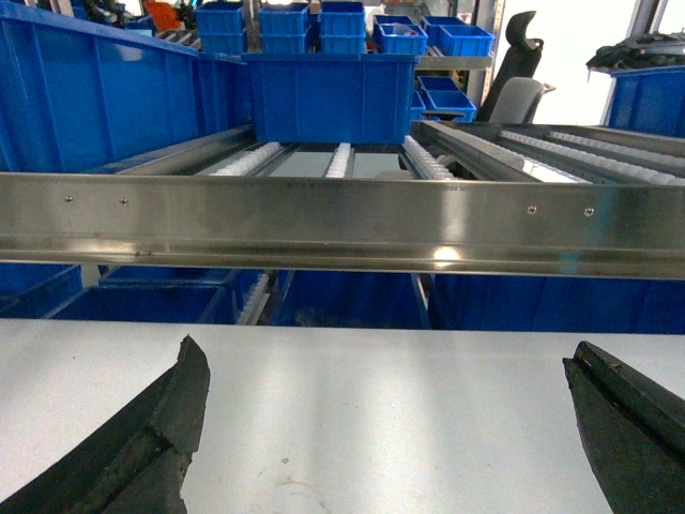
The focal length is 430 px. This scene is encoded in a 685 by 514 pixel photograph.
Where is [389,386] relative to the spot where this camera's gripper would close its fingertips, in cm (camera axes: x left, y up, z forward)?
(-2.8, -10.1, 33.3)

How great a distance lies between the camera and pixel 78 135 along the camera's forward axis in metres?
0.49

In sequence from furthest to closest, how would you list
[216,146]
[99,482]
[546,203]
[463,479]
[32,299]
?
[32,299] → [216,146] → [546,203] → [463,479] → [99,482]

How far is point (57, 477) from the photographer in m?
0.06

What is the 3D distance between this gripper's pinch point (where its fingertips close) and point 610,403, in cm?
4.6

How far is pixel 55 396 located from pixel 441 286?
0.74 meters

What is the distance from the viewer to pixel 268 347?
1.577ft

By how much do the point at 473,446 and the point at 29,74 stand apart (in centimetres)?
54.4

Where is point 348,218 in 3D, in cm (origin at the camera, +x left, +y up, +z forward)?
(0.4, 4.6, 43.9)

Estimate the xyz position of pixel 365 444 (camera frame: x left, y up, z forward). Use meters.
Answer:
(-0.012, -0.158, 0.373)

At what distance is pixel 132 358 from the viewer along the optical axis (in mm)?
462

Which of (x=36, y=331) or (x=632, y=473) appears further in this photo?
(x=36, y=331)

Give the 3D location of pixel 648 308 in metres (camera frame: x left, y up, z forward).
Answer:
(-0.537, -0.083, 0.775)

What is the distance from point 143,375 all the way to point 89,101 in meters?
0.32

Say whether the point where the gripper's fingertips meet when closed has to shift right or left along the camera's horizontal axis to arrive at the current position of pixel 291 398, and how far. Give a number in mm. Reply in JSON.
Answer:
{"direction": "left", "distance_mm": 67}

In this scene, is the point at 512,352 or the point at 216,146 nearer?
the point at 512,352

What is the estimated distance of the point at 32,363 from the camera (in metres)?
0.46

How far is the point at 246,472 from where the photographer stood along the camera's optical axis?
345 millimetres

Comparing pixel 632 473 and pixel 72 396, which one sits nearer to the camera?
pixel 632 473

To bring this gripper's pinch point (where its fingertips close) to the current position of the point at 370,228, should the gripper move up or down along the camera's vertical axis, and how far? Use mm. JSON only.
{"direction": "up", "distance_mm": 59}

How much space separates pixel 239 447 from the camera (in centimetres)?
36.7

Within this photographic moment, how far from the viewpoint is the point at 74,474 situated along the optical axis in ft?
0.20

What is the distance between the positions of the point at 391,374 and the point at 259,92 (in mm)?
650

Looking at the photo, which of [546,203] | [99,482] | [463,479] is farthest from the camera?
[546,203]

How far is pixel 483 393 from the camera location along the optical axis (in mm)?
426

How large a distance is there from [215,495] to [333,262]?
0.24m

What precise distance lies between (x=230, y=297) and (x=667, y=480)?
108.4 cm
